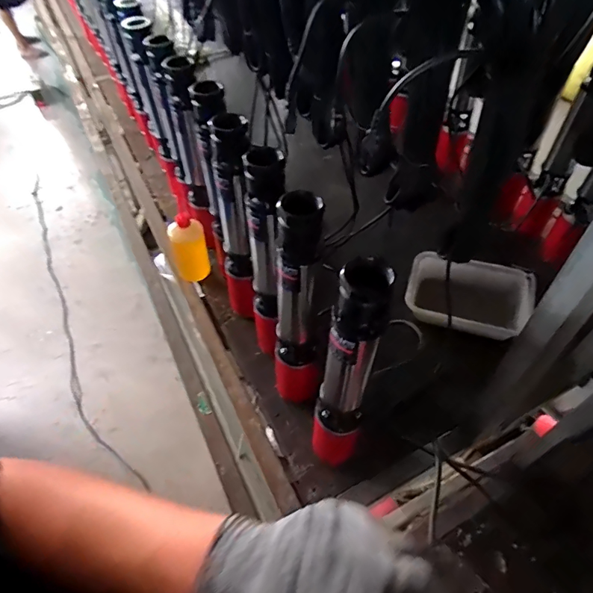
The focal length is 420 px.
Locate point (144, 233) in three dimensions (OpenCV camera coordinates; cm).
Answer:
(-75.9, -31.5, 210.1)

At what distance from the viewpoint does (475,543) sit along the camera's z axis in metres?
0.652

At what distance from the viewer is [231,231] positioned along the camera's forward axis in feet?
2.611

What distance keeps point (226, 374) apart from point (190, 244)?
301 mm

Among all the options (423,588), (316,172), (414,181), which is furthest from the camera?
(316,172)

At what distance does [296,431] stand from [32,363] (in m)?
1.525

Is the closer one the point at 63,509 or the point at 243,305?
the point at 63,509

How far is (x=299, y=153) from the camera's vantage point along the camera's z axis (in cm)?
127.0

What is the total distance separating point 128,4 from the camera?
98.1cm

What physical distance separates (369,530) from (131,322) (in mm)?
1873

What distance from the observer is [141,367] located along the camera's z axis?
1.767 m

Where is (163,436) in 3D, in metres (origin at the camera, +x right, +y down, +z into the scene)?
(-0.502, 0.530, 1.592)

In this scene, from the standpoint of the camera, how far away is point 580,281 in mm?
435

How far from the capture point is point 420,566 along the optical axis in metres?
0.248

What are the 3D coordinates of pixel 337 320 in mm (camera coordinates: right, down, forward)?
(47, 28, 481)

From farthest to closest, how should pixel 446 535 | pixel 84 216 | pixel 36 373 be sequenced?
pixel 84 216 > pixel 36 373 > pixel 446 535

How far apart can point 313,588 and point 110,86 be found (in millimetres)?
1964

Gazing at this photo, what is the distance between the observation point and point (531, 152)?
100.1 cm

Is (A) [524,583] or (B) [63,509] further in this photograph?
(A) [524,583]

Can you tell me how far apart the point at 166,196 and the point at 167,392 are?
32.30 inches

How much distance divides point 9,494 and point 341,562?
11.10 inches

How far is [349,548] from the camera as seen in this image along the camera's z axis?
251 mm

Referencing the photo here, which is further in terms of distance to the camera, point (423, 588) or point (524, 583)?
point (524, 583)
